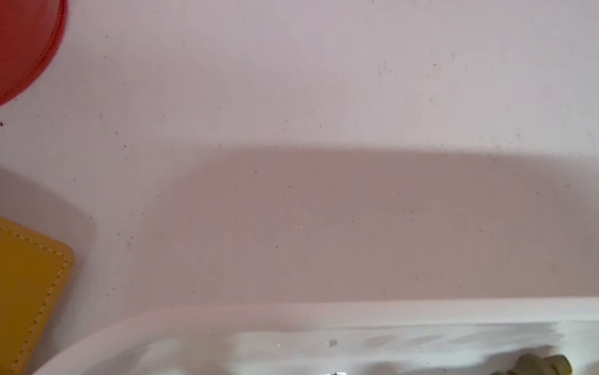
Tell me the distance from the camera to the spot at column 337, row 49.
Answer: Approximately 217mm.
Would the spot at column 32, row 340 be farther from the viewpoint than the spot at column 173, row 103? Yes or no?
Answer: No.
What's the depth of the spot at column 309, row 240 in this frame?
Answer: The depth is 188mm.
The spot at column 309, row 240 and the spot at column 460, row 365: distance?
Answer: Close to 70mm.
